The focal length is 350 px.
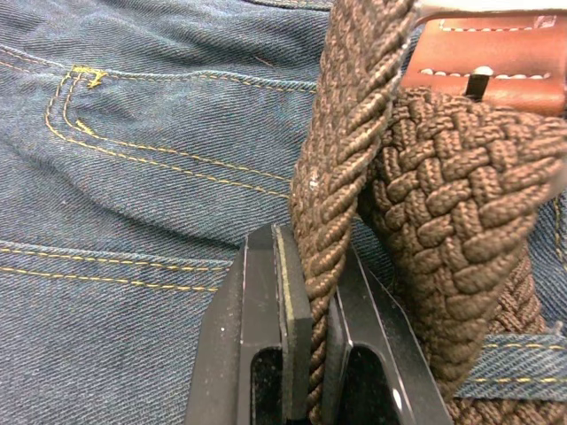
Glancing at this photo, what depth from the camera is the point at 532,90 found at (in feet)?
0.26

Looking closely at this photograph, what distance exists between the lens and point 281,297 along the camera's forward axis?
62 mm

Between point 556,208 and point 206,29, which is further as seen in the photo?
point 206,29

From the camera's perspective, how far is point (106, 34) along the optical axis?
0.491ft

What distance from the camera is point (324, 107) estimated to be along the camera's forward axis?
7.2 centimetres

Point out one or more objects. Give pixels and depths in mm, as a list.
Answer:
- dark brown braided belt [443, 222]: 59 mm

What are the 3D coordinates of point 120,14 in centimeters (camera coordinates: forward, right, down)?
(15.8, -7.3, -9.0)

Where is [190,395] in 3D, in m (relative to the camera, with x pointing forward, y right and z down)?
(0.052, -0.013, 0.028)

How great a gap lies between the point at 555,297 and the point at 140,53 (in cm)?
16.4

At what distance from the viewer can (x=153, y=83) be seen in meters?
0.13

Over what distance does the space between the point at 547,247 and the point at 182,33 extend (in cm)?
14.9

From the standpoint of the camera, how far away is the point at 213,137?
11.6cm

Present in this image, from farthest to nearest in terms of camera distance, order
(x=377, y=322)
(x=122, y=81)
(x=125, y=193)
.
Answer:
1. (x=122, y=81)
2. (x=125, y=193)
3. (x=377, y=322)

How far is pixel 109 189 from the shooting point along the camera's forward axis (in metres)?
0.11

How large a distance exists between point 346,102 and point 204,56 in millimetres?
93

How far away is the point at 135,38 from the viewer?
0.14 m

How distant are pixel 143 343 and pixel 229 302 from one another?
0.04 meters

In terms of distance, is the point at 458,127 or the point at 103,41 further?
the point at 103,41
